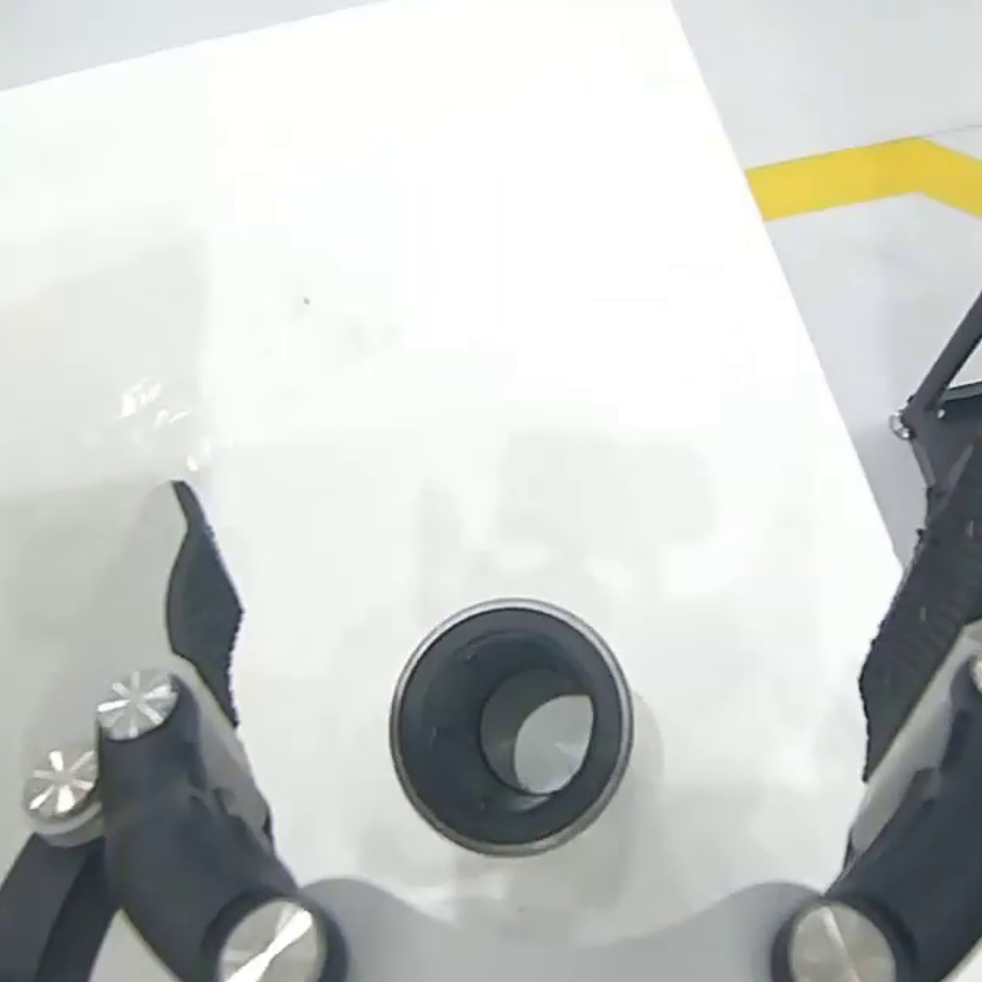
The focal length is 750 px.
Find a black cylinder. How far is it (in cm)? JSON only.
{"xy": [513, 729], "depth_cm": 21.0}
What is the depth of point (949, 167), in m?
1.054
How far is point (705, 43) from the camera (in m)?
1.184
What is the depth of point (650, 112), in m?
0.311
